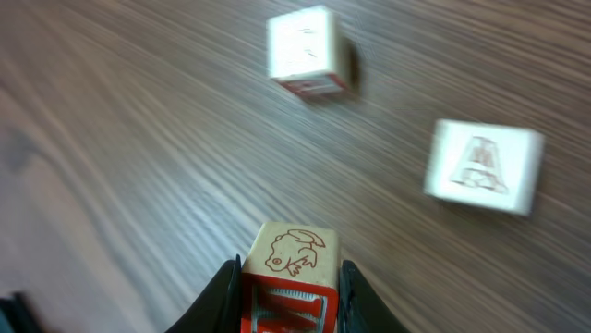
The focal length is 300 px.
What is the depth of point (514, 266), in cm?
12.9
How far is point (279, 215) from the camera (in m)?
0.17
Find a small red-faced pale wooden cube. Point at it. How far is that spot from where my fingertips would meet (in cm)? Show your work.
Where the fingertips would meet: at (292, 275), depth ≈ 9.5 cm
Small red-faced pale wooden cube: at (292, 263), depth ≈ 8.7 cm
Ahead = object depth − fingertip depth = 8.7 − 9.5 = -0.8 cm
Right of the fingertips ≈ 0.0 cm
Down from the fingertips ≈ -0.6 cm
Total distance = √(ahead² + right² + down²) = √((-0.8)² + 0.0² + (-0.6)²) = 1.0 cm
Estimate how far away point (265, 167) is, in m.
0.18
